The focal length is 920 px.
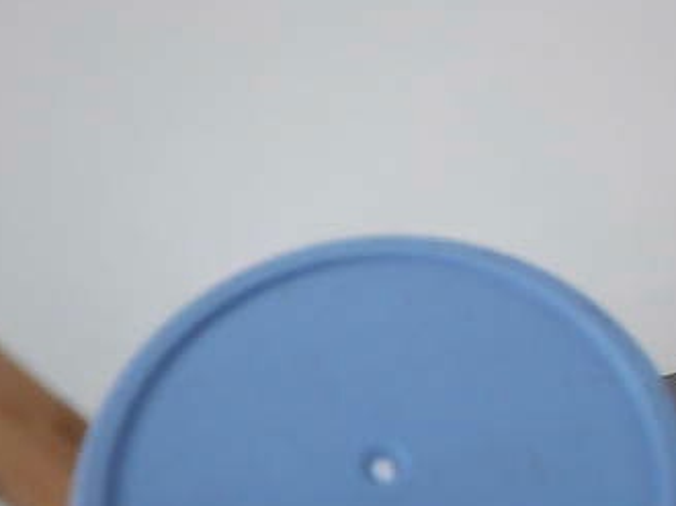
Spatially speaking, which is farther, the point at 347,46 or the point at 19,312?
the point at 19,312

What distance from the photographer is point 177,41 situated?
0.697m

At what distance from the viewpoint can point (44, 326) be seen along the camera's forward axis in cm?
91.0

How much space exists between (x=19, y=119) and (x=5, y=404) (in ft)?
2.271

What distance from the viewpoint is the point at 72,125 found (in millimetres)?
820

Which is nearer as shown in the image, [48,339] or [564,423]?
[564,423]

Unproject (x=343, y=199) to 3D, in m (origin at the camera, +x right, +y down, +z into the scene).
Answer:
(0.004, -0.041, 0.718)

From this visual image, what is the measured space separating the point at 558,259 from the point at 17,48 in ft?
1.516

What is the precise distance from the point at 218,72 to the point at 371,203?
0.481 ft

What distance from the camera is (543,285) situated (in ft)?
0.306

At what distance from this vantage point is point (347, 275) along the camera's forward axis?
0.096 meters

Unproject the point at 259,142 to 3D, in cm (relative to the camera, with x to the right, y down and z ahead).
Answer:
(-5.9, -8.3, 71.9)

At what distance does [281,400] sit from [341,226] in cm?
64.5

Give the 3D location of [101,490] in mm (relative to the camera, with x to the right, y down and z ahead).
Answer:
(-21, 22, 84)

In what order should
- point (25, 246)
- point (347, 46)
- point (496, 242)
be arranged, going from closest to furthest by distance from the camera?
point (347, 46) < point (496, 242) < point (25, 246)

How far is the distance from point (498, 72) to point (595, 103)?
0.064 metres

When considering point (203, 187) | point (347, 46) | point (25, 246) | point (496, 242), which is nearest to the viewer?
point (347, 46)

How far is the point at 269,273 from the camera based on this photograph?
9.7 centimetres

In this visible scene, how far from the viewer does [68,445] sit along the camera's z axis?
7.87 inches

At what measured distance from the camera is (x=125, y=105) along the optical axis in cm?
76.7

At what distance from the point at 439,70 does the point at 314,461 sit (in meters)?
0.547

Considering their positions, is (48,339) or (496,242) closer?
(496,242)

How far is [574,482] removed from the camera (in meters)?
0.080
